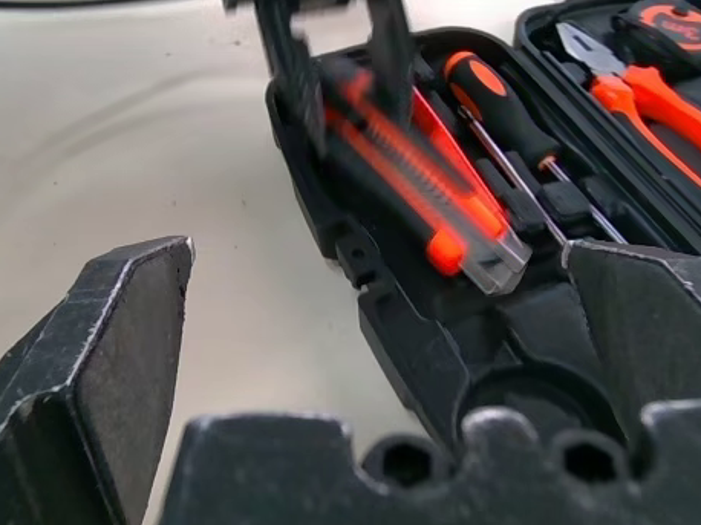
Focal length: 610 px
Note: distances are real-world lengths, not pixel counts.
<question>How far is point (527, 63) to point (534, 383)? Roughly is fine.</question>
<answer>0.17 metres</answer>
<question>Using depth, how far is point (32, 286) from point (432, 361)? Roughly is fine.</question>
<answer>0.16 metres</answer>
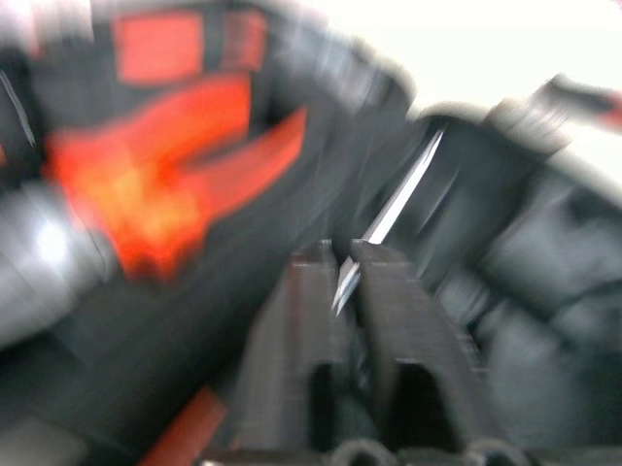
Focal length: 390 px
<question>How far is point (135, 386) to point (383, 257)? Roughly is fine.</question>
<answer>0.12 metres</answer>
<question>Using depth, how far is point (203, 358) from point (440, 316)? Roughly is fine.</question>
<answer>0.12 metres</answer>
